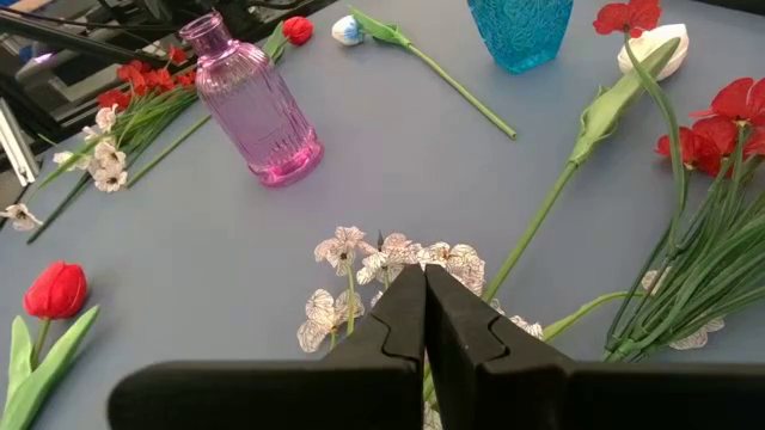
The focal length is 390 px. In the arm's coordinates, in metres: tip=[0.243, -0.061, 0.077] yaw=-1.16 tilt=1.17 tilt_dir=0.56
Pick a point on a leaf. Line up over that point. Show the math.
Leaf: pixel (30, 394)
Going straight down, the gripper lands at: (480, 397)
Gap right in the picture ≈ -0.280 m
Gap up in the picture ≈ 0.028 m
Picture right, in the arm's axes = (cos(yaw), sin(yaw)) = (cos(-1.16), sin(-1.16)) = (0.399, -0.917)
Picture up, in the arm's axes = (-sin(yaw), cos(yaw)) = (0.917, 0.399)
Move = gap right × picture right + gap up × picture up = -0.280 × (0.399, -0.917) + 0.028 × (0.917, 0.399) = (-0.086, 0.268) m
Goal = tip + move = (0.243, -0.061) + (-0.086, 0.268) = (0.157, 0.207) m
Distance to move = √((-0.086)² + 0.268²) = 0.281 m
Lined up to begin with (within 0.02 m)? 0.281 ≥ 0.02, so no
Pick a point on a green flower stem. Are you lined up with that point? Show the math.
Green flower stem: pixel (46, 320)
Going straight down, the gripper lands at: (480, 397)
Gap right in the picture ≈ -0.319 m
Gap up in the picture ≈ 0.087 m
Picture right, in the arm's axes = (cos(yaw), sin(yaw)) = (cos(-1.16), sin(-1.16)) = (0.399, -0.917)
Picture up, in the arm's axes = (-sin(yaw), cos(yaw)) = (0.917, 0.399)
Move = gap right × picture right + gap up × picture up = -0.319 × (0.399, -0.917) + 0.087 × (0.917, 0.399) = (-0.048, 0.327) m
Goal = tip + move = (0.243, -0.061) + (-0.048, 0.327) = (0.195, 0.266) m
Distance to move = √((-0.048)² + 0.327²) = 0.331 m
Lined up (within 0.02 m)? 0.331 ≥ 0.02, so no
